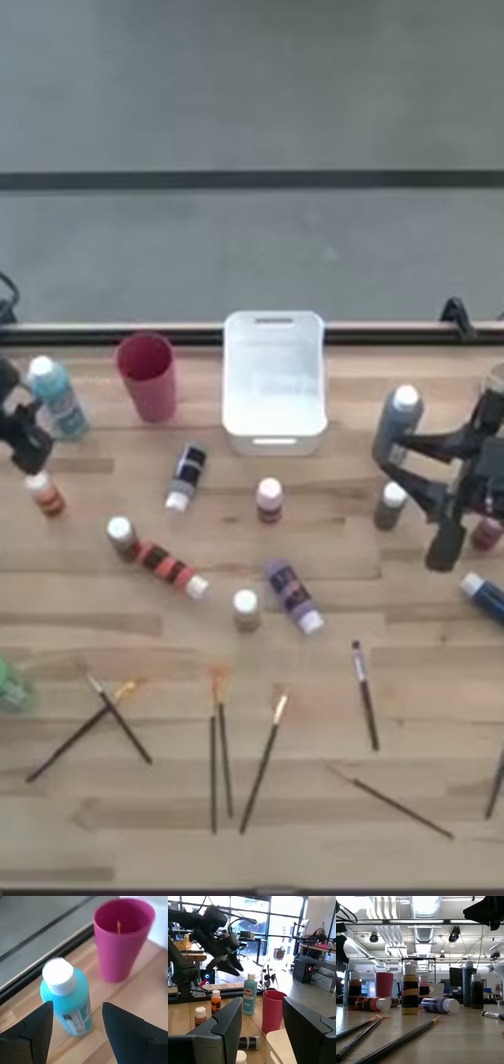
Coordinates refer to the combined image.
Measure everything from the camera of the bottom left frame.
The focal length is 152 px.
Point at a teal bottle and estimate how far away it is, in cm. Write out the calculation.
Position in the image: (66, 1001)
Endpoints: (42, 999), (89, 994)
Apparent span = √((89 - 42)² + (999 - 994)²) = 47 px
Real span ≈ 4.7 cm
Depth = focal length · real span / apparent span = 152 · 4.7 / 47 = 15.2 cm
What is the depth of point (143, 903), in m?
0.20
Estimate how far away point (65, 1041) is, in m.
0.25
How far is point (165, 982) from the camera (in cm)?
26.9
